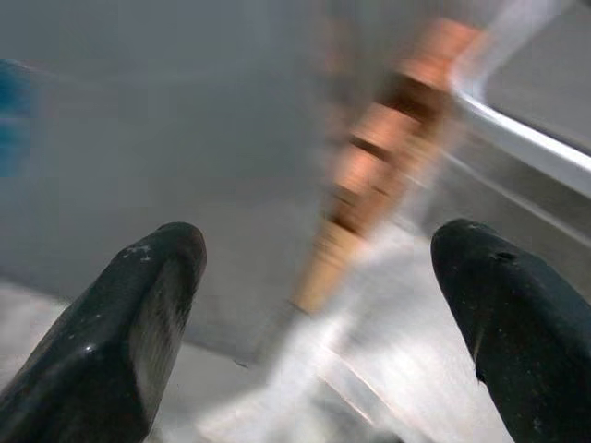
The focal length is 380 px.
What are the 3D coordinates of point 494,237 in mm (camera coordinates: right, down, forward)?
(44, 4, 83)

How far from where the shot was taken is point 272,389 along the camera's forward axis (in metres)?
0.736

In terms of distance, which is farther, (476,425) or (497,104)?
(476,425)

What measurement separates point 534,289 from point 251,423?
76.4cm

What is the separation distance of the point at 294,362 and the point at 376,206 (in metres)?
0.383

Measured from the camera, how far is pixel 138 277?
0.067m

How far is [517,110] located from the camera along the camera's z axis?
444 millimetres

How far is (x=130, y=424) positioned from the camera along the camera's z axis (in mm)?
63

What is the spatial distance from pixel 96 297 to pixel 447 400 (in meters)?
0.750

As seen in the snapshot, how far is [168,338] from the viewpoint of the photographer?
3.01 inches

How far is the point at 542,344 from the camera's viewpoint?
60mm

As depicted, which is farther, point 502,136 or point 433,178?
point 433,178

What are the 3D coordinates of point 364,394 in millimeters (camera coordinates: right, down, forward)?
(128, 326, 703)

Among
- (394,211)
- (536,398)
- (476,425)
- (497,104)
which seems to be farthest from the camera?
(394,211)

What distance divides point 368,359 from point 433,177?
440 millimetres

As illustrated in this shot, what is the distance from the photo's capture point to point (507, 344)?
0.068 metres

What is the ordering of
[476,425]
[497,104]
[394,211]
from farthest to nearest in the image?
[394,211] > [476,425] > [497,104]

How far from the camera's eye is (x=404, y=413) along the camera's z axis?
67.8 centimetres

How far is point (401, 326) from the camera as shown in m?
0.742

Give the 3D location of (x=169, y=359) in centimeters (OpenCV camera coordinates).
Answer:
(-2.7, 2.9, 7.9)

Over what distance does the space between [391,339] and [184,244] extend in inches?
28.41

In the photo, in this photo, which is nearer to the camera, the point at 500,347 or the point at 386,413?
the point at 500,347
